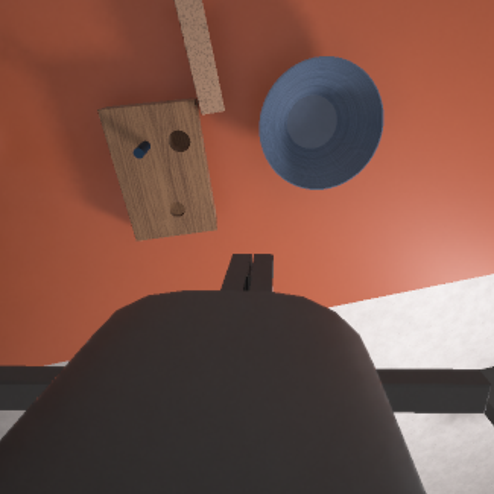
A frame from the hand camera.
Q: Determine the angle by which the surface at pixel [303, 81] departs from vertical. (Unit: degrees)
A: 40
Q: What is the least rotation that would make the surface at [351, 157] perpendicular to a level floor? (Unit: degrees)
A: 38
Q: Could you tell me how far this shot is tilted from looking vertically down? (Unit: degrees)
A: 28
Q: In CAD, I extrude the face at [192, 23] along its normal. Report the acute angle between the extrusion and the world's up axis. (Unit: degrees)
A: 0
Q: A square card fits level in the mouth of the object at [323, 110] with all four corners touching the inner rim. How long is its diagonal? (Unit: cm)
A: 16.5
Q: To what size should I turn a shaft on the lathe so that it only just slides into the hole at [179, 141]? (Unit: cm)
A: 2.8
